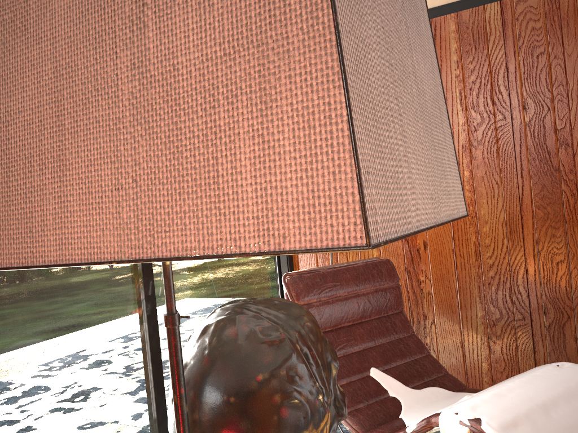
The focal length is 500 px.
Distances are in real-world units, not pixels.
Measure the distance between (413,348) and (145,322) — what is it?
3.52 ft

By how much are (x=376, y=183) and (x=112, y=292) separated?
155cm

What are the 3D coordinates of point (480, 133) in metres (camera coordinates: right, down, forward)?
(0.88, -0.38, 2.29)

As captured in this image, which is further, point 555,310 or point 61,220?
point 555,310

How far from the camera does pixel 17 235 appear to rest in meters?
0.35

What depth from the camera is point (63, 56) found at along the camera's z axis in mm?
335

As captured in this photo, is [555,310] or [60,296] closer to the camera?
[60,296]

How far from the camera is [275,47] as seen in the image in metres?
0.26

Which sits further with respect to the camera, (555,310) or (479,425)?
(555,310)

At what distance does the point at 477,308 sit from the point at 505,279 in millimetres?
186

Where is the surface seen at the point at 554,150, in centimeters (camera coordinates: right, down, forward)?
(115, -28, 216)

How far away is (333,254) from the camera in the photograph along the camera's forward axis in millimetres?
2660

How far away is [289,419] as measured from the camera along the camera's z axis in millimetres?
351

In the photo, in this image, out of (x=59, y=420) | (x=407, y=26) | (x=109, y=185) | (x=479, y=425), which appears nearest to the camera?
(x=109, y=185)

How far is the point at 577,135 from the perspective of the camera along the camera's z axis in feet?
6.96

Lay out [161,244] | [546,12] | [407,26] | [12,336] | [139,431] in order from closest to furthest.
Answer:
[161,244], [407,26], [12,336], [139,431], [546,12]

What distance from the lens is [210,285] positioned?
2196 mm

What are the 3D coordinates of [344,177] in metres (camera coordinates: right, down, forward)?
(0.03, -0.02, 0.24)

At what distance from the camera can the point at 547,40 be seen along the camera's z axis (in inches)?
84.8

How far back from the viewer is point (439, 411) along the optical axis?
1.44m

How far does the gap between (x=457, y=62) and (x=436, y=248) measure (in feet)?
2.89

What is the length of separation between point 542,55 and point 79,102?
7.55 ft

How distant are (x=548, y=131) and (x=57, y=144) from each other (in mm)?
2259
